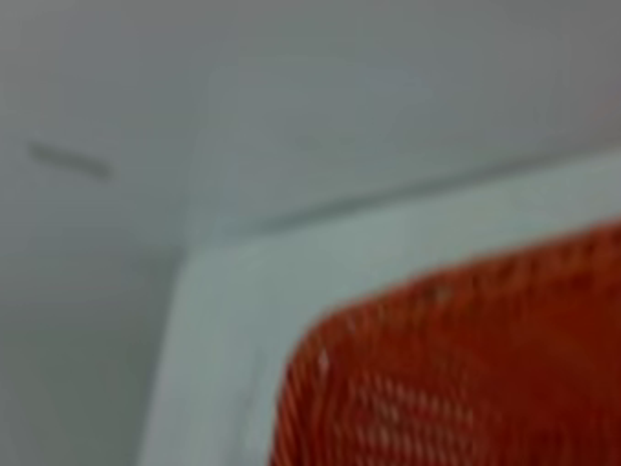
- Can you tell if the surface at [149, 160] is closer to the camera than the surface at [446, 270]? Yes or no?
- No.
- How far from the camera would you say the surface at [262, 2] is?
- Close to 34.0 centimeters.
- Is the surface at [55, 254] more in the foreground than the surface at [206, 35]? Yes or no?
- No.
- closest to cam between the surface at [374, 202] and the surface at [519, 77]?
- The surface at [519, 77].
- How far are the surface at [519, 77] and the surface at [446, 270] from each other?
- About 7.4 centimeters apart.
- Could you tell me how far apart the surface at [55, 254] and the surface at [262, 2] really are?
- Estimated: 40.8 centimeters.
